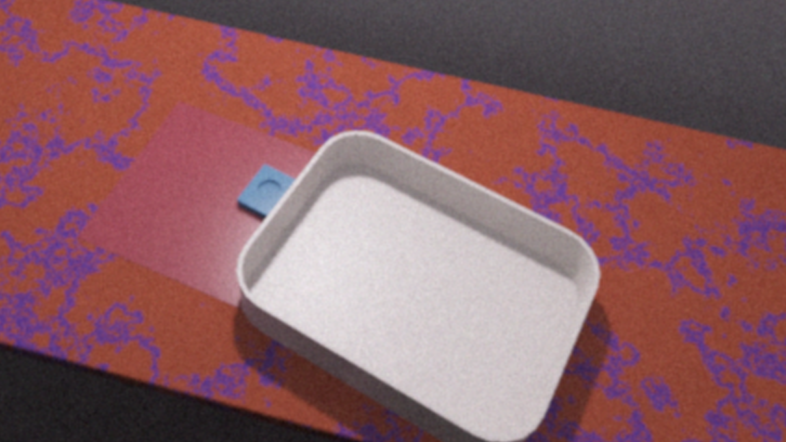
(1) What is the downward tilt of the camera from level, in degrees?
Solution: Around 58 degrees
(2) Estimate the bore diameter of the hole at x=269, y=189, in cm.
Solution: Around 3 centimeters
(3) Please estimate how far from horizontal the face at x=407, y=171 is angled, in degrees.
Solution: Around 90 degrees
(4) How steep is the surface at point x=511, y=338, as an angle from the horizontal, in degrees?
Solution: Around 0 degrees
